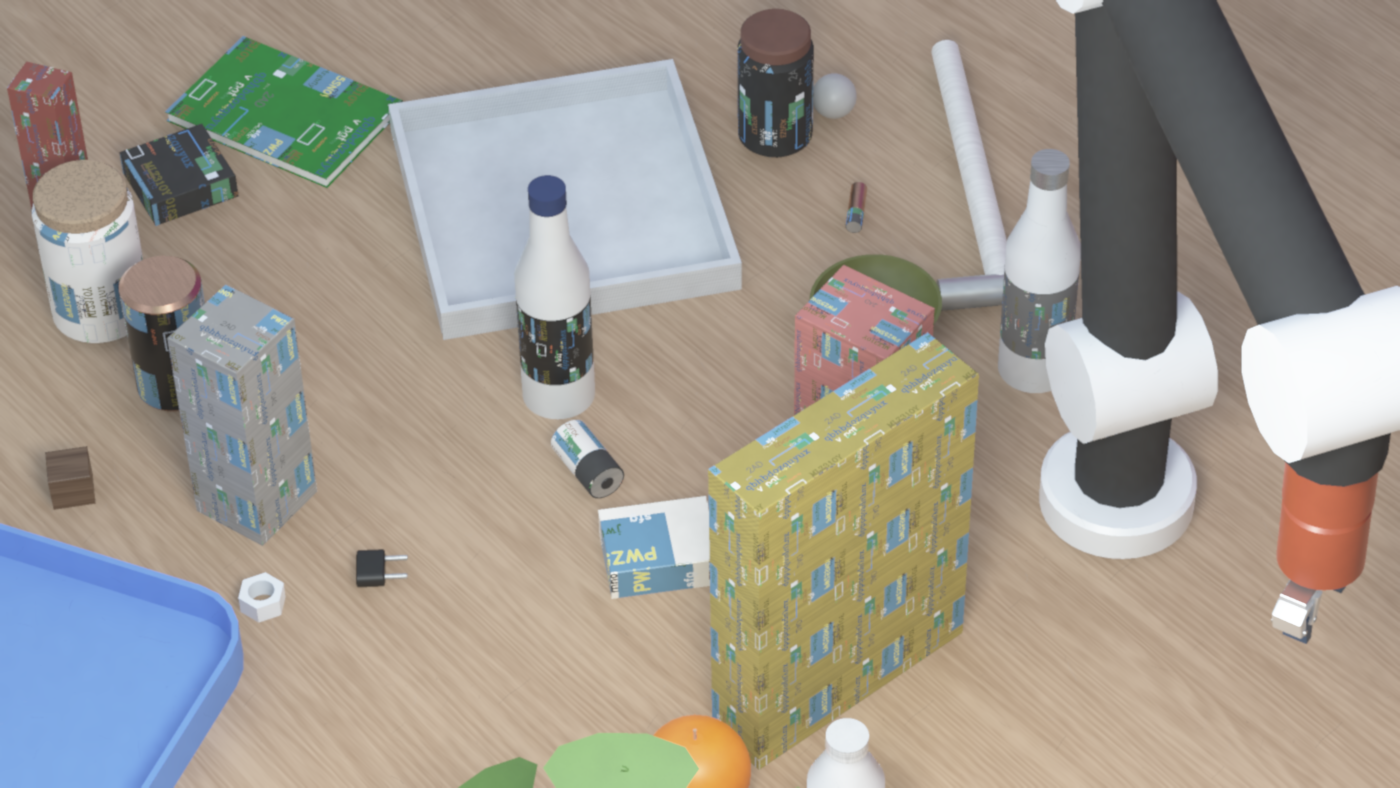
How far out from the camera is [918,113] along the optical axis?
3.204 m

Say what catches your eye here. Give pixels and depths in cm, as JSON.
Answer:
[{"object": "box", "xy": [179, 174], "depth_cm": 312.2}, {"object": "battery", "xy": [856, 207], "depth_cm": 310.2}]

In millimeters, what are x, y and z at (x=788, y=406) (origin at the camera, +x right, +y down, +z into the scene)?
(73, 10, 2961)

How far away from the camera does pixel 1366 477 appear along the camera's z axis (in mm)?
2407

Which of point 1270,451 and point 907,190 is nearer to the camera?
point 1270,451

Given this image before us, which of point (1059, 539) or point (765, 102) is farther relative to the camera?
point (765, 102)

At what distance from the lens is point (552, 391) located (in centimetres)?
293.0

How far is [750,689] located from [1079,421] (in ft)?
1.115

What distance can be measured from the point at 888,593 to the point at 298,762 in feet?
1.514

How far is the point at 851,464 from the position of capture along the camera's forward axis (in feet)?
8.323

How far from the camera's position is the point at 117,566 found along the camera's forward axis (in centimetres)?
280.3

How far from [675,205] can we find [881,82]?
24.4cm

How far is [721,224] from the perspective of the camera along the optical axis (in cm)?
306.4

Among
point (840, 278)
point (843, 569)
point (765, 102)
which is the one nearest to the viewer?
point (843, 569)

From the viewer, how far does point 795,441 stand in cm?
253.8

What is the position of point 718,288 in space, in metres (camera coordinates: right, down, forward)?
(0.016, -0.089, 3.048)

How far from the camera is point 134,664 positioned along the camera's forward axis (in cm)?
277.7

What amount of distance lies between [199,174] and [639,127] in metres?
0.388
